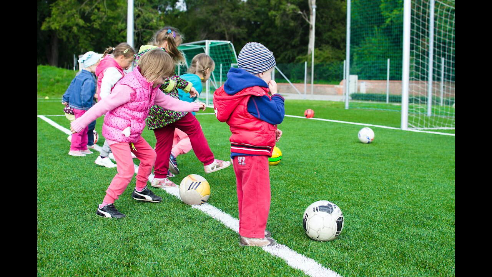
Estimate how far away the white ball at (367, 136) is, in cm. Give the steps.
Endpoints: (357, 135), (374, 135)
Physical size ~ 32.6 cm
Size in the image = 374 - 357 = 17 px
Focal length ~ 440 px
Distance = focal length * physical size / size in the image = 440 * 32.6 / 17 = 843.8 cm
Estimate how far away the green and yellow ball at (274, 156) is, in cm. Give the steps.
Endpoints: (278, 147), (269, 165)
Physical size ~ 28.3 cm
Size in the image = sqrt((278 - 269)**2 + (165 - 147)**2) = 20 px
Distance = focal length * physical size / size in the image = 440 * 28.3 / 20 = 622.6 cm
